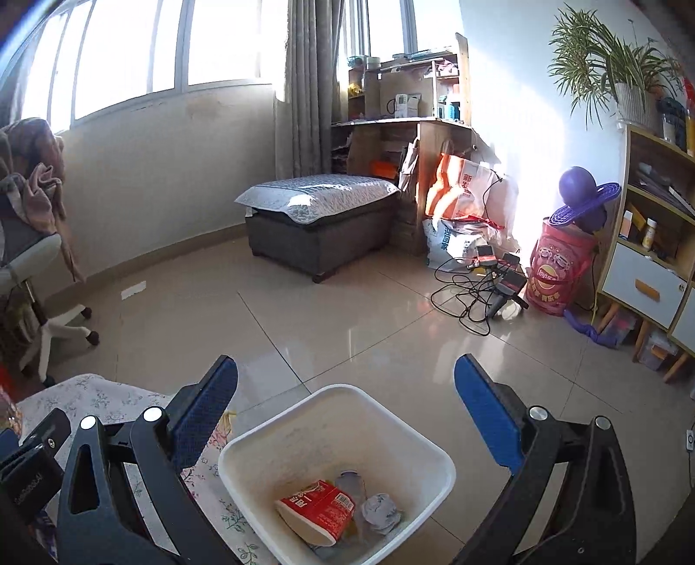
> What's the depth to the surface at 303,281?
Around 114.6 cm
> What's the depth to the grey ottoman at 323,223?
Around 103.8 cm
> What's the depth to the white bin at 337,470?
Around 42.3 cm
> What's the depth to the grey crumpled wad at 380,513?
Around 32.5 cm
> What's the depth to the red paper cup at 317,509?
Around 30.1 cm
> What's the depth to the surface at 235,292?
Around 109.2 cm
